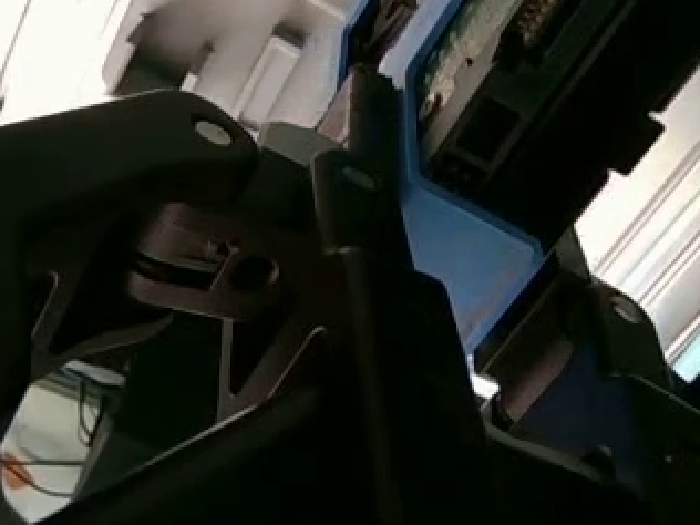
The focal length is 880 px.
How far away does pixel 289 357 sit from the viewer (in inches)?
3.94

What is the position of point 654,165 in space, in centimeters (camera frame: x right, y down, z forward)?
(17.5, -5.6, 49.4)

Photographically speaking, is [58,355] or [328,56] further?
[328,56]

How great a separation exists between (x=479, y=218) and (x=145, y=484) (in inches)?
2.70

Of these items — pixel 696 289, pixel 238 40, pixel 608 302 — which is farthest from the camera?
pixel 696 289

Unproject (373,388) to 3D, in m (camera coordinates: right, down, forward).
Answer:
(0.002, 0.011, 0.081)

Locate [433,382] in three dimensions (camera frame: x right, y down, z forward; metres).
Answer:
(0.008, 0.011, 0.085)

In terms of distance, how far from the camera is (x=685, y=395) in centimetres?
11.9

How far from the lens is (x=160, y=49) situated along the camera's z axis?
45.7 cm

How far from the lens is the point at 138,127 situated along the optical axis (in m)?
0.102

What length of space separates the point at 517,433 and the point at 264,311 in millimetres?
42

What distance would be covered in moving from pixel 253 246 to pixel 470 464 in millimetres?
41

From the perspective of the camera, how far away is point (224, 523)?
71mm

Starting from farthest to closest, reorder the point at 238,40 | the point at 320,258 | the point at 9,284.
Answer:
the point at 238,40, the point at 320,258, the point at 9,284

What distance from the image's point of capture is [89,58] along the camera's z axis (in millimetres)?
471

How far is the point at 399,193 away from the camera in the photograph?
0.407 feet

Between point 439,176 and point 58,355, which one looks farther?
point 439,176

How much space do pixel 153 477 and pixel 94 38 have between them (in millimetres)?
432

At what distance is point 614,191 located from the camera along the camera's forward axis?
50.4 cm

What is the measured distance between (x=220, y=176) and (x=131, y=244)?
0.013 metres

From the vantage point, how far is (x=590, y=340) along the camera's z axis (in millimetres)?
117

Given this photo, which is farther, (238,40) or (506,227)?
(238,40)
